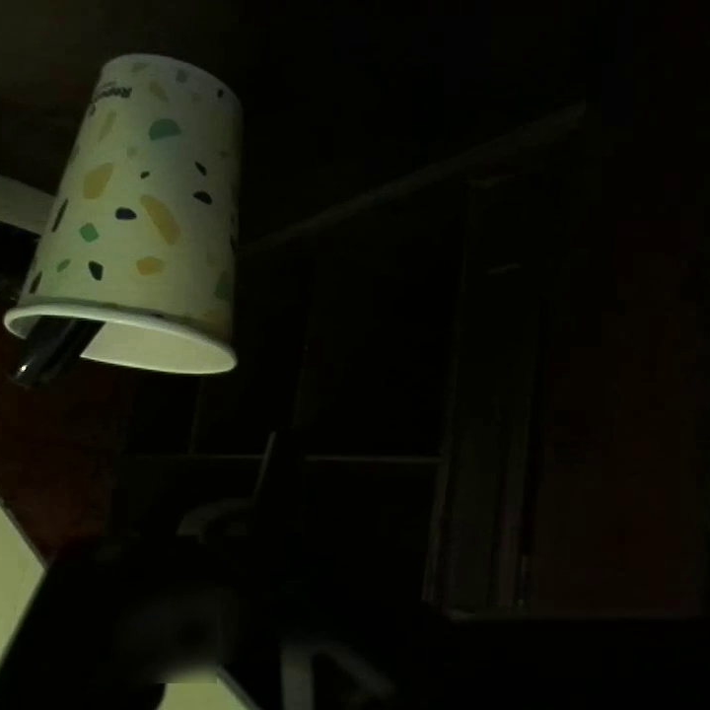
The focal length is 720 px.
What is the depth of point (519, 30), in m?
0.24
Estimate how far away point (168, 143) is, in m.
0.27
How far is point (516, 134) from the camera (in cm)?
30.1
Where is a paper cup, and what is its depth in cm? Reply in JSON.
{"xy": [139, 238], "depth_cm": 25.9}
